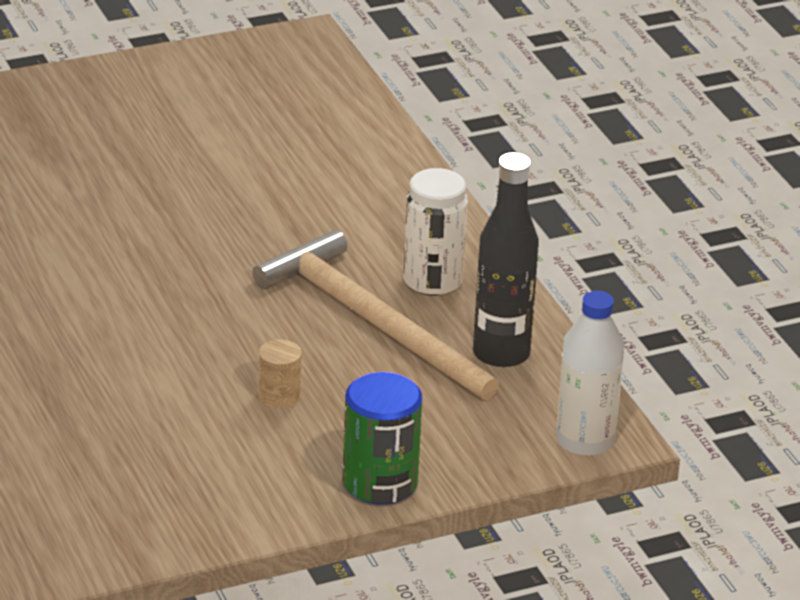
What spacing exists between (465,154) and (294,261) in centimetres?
171.0

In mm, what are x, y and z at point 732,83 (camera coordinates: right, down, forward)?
(551, -359, 5237)

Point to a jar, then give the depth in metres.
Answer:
(435, 232), 3.284 metres

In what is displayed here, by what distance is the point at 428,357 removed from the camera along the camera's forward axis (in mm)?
3222

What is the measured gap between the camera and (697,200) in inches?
194.52

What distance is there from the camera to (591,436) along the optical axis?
10.197ft

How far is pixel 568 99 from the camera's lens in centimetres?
517.5

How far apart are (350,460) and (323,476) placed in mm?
59

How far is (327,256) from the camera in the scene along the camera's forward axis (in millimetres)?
3367

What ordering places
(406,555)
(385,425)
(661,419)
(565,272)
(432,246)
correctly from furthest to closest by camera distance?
(565,272), (661,419), (406,555), (432,246), (385,425)

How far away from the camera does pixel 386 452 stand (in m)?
3.00

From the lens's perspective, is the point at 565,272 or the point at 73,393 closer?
the point at 73,393

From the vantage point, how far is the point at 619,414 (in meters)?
3.18

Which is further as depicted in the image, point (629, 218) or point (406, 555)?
point (629, 218)

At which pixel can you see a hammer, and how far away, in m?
(371, 308), 3.275 m

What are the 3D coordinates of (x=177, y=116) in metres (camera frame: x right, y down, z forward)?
(-0.254, -0.210, 3.611)

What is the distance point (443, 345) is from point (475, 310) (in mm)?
49

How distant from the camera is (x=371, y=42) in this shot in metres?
5.30

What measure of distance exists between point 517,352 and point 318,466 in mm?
268
